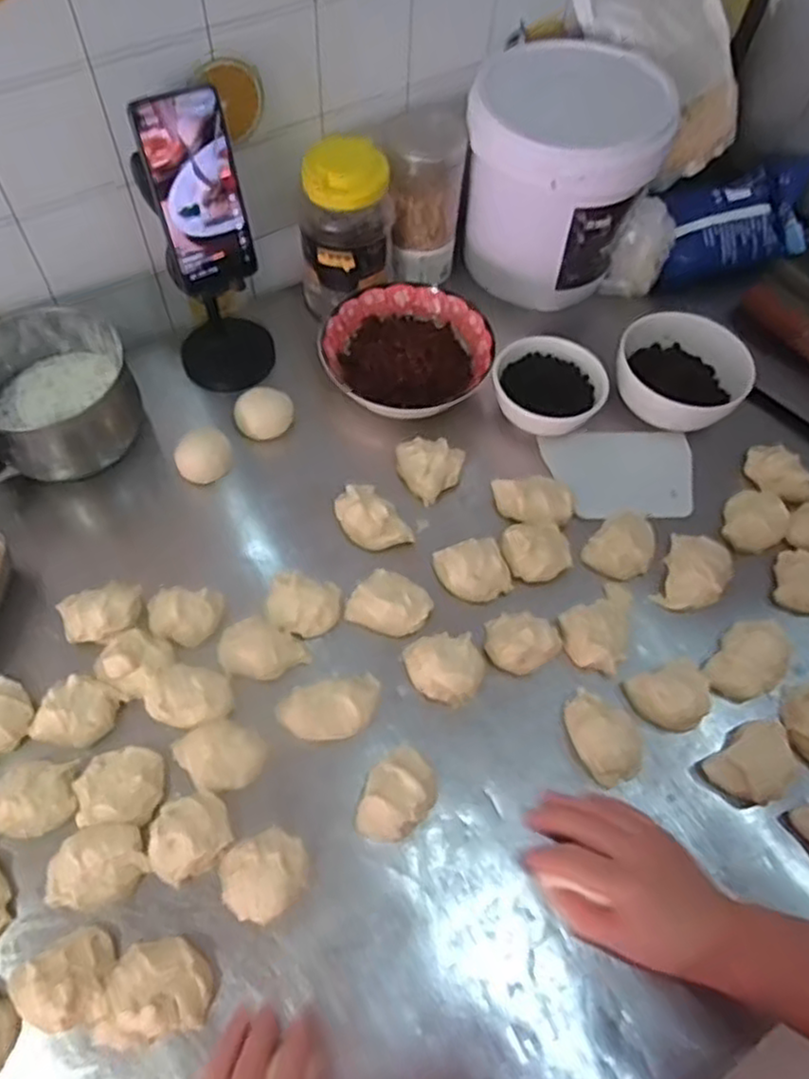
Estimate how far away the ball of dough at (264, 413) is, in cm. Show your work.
Edge pixels: (233, 413), (295, 413)
Real size across the line of sight ≈ 6.3 cm
Size in pixels = 295 - 233 = 62 px
Focal length ≈ 720 px
Depth = focal length · real size / size in pixels = 720 · 6.3 / 62 = 73.2 cm
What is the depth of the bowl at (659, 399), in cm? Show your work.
Edge pixels: (615, 372), (756, 372)
Real size across the line of sight ≈ 14.5 cm
Size in pixels = 756 - 615 = 141 px
Depth = focal length · real size / size in pixels = 720 · 14.5 / 141 = 74.0 cm
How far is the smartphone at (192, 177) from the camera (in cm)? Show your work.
Edge pixels: (169, 90), (216, 293)
Real size across the line of sight ≈ 18.4 cm
Size in pixels = √((216 - 169)² + (293 - 90)²) = 208 px
Depth = focal length · real size / size in pixels = 720 · 18.4 / 208 = 63.7 cm
